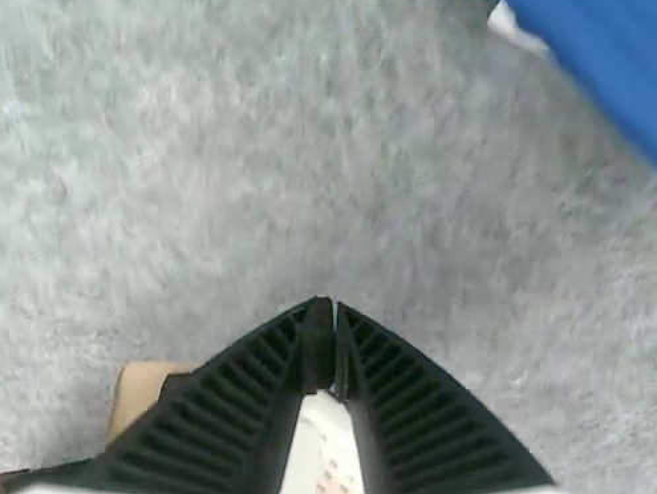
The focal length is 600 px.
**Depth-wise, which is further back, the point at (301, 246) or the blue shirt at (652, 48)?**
The point at (301, 246) is the farther one.

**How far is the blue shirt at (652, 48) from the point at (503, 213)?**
About 7.4 centimetres.

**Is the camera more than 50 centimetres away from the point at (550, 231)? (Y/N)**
N

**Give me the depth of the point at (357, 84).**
I'd estimate 17.5 centimetres.

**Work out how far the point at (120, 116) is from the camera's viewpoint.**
Roughly 19.3 centimetres.

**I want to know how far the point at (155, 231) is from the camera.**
About 21.7 centimetres.

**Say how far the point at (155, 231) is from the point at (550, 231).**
Best guess: 13.6 centimetres.

